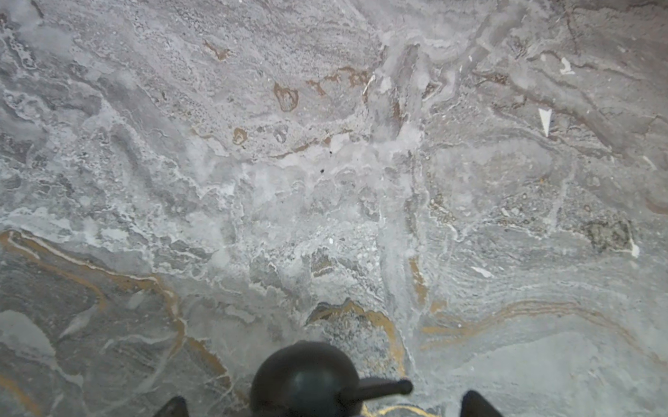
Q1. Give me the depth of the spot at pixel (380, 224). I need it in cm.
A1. 16

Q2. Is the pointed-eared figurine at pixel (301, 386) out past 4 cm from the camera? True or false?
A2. true

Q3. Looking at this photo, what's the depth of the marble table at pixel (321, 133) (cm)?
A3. 17

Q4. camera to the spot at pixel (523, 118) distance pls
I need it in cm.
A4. 21

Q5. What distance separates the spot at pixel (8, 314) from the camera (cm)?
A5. 12

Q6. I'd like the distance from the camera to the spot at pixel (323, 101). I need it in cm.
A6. 18

